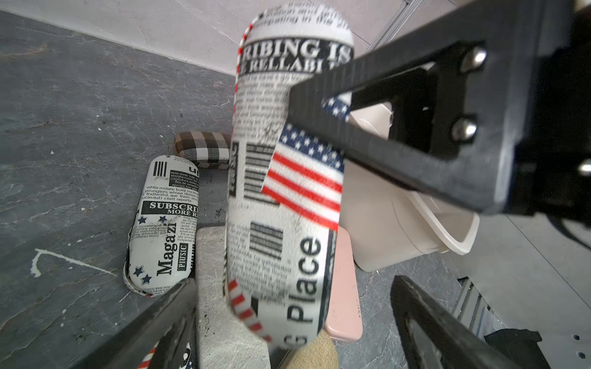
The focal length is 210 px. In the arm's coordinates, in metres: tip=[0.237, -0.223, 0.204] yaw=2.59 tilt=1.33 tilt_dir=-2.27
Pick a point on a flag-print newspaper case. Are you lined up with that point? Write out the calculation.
Flag-print newspaper case: at (286, 168)
Going straight down, the gripper lands at: (295, 293)
Error right in the image ≈ -0.026 m
Error up in the image ≈ 0.031 m
Image right, in the arm's axes = (cos(yaw), sin(yaw)) = (cos(2.59), sin(2.59)) = (-0.852, 0.524)
Image up, in the arm's axes = (-sin(yaw), cos(yaw)) = (-0.524, -0.852)
Move = error right × image right + error up × image up = -0.026 × (-0.852, 0.524) + 0.031 × (-0.524, -0.852) = (0.006, -0.040) m
Goal = tip + move = (0.237, -0.223) + (0.006, -0.040) = (0.243, -0.263) m
Length of the move = √(0.006² + (-0.040)²) = 0.040 m
Lined up (within 0.02 m)? 0.040 ≥ 0.02, so no
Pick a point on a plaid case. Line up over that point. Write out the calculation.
Plaid case: at (202, 148)
Going straight down, the gripper lands at: (295, 293)
Error right in the image ≈ -0.079 m
Error up in the image ≈ 0.222 m
Image right, in the arm's axes = (cos(yaw), sin(yaw)) = (cos(2.59), sin(2.59)) = (-0.852, 0.524)
Image up, in the arm's axes = (-sin(yaw), cos(yaw)) = (-0.524, -0.852)
Move = error right × image right + error up × image up = -0.079 × (-0.852, 0.524) + 0.222 × (-0.524, -0.852) = (-0.049, -0.231) m
Goal = tip + move = (0.237, -0.223) + (-0.049, -0.231) = (0.188, -0.454) m
Length of the move = √((-0.049)² + (-0.231)²) = 0.236 m
Lined up to begin with (within 0.02 m)? 0.236 ≥ 0.02, so no
